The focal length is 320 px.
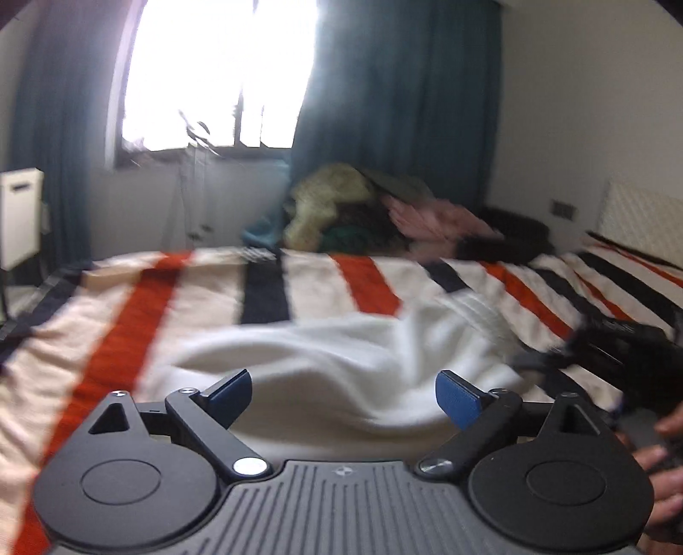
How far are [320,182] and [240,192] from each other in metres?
0.504

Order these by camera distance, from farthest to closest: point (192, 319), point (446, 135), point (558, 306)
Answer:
point (446, 135), point (558, 306), point (192, 319)

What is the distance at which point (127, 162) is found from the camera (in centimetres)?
131.8

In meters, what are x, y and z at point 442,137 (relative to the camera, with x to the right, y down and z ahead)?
(0.554, -0.955, 1.667)

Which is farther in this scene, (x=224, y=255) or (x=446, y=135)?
(x=446, y=135)

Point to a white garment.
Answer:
(341,354)

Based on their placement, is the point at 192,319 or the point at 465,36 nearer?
the point at 192,319

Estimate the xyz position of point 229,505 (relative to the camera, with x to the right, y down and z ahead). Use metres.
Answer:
(-0.023, 0.039, 0.047)

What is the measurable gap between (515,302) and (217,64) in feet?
6.049

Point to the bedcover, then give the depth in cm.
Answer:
[127,325], 37.4 cm

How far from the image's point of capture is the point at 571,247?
4.484 ft

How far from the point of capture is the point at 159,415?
0.269ft

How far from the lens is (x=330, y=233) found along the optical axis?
1.244m

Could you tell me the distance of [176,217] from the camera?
4.914 ft

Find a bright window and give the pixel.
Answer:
(213, 72)

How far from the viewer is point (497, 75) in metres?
1.582

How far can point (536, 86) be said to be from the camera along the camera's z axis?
4.463ft

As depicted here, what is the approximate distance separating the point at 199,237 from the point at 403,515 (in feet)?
5.747

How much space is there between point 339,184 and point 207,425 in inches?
54.29

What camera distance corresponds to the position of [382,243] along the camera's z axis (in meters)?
1.309
